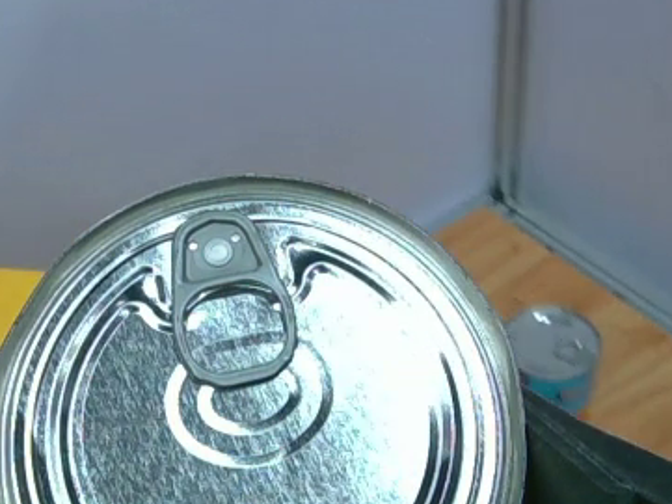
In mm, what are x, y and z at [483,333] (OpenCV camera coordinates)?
(23, 13, 118)

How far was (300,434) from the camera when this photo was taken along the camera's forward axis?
11.0cm

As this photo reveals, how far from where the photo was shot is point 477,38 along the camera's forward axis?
86.4cm

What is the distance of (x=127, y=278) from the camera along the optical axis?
0.392 ft

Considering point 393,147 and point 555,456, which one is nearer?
point 555,456

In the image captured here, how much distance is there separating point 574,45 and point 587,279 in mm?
259

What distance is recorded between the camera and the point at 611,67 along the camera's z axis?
0.786 meters

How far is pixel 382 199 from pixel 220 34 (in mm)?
323

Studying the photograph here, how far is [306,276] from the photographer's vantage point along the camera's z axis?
4.79 inches

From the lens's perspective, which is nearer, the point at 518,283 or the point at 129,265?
the point at 129,265

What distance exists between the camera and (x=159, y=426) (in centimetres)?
10.9

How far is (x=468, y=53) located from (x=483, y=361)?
0.800m

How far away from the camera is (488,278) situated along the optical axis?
0.878m

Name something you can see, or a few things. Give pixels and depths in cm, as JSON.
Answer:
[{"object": "silver-topped can", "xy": [250, 458], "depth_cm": 10.8}]

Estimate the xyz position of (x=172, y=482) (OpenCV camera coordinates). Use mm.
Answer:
(-24, 34, 105)

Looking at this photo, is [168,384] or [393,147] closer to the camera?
[168,384]

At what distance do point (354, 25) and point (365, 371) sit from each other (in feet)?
2.259

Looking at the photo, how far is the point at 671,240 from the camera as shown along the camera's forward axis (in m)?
0.821
